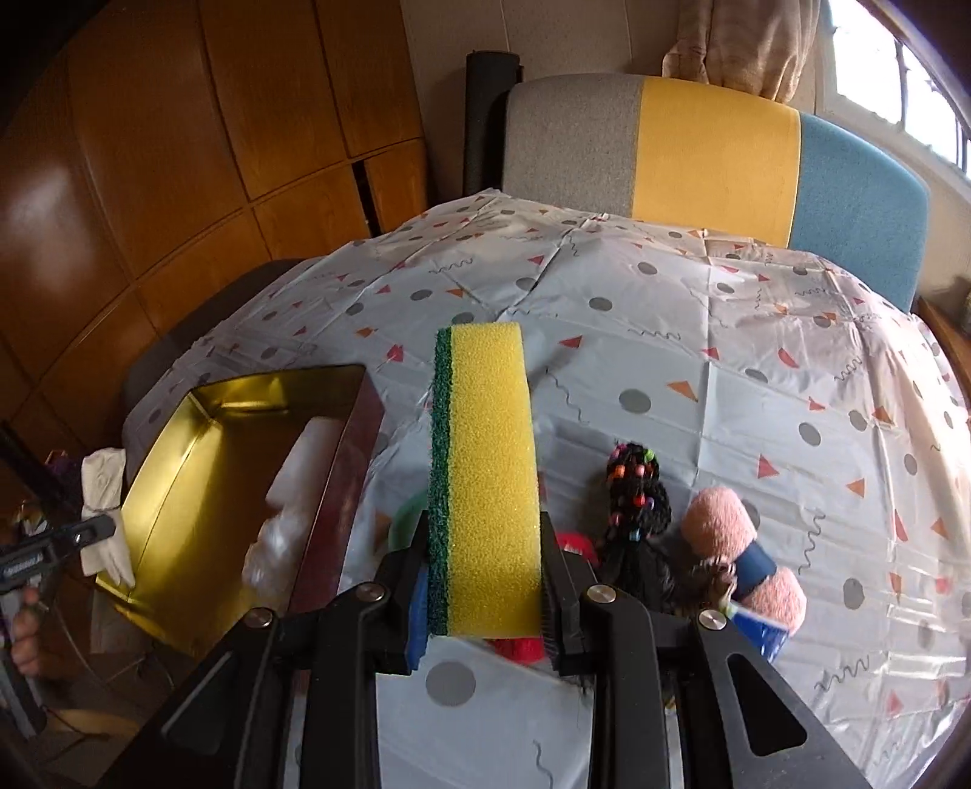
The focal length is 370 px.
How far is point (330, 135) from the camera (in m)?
0.839
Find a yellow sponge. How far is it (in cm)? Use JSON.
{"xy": [485, 461], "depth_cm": 10.2}
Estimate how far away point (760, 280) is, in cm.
46.7
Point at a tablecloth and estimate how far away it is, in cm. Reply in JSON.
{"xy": [727, 375], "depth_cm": 33.4}
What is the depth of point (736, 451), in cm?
27.6
